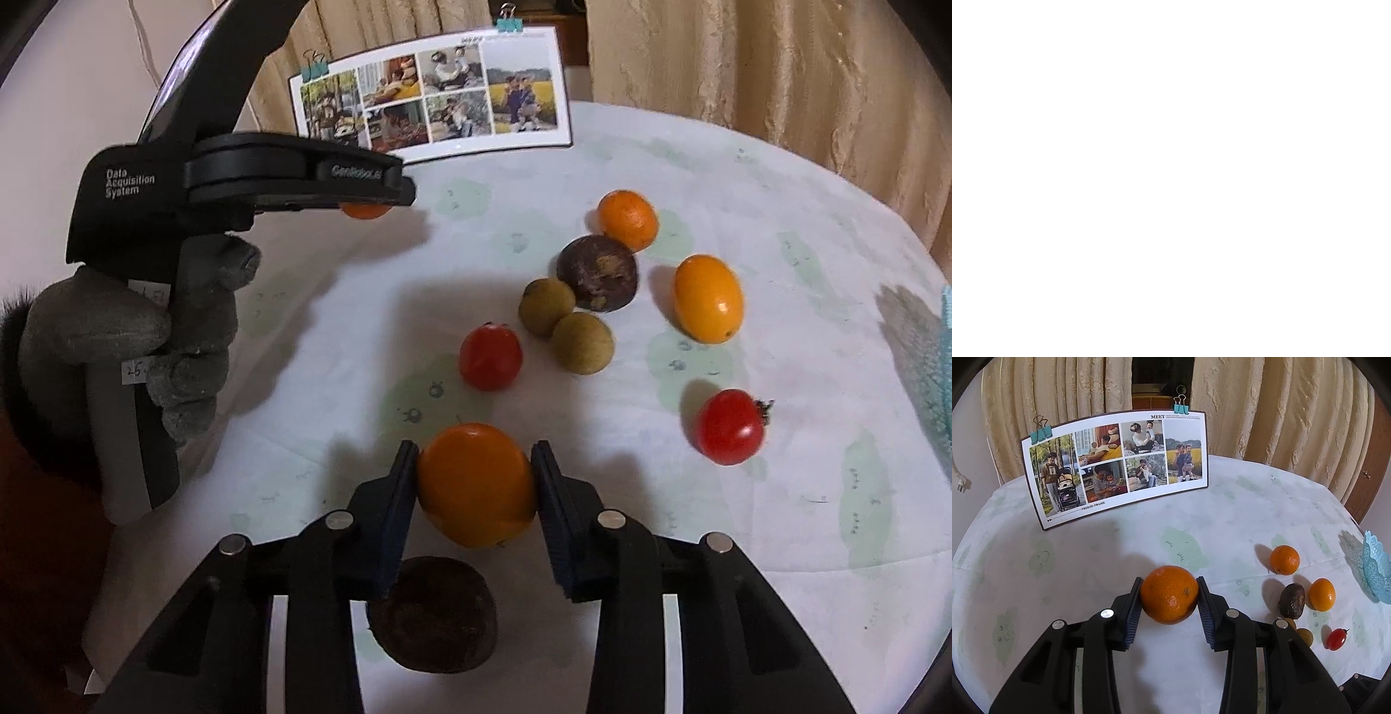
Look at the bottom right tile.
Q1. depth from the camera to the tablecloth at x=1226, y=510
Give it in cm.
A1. Somewhere near 25.7 centimetres.

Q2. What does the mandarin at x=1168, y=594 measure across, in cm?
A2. That'd be about 3.8 centimetres.

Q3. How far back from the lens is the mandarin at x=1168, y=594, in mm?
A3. It's 91 millimetres away.

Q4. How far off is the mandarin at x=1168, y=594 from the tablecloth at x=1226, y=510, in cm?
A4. They're about 20.4 centimetres apart.

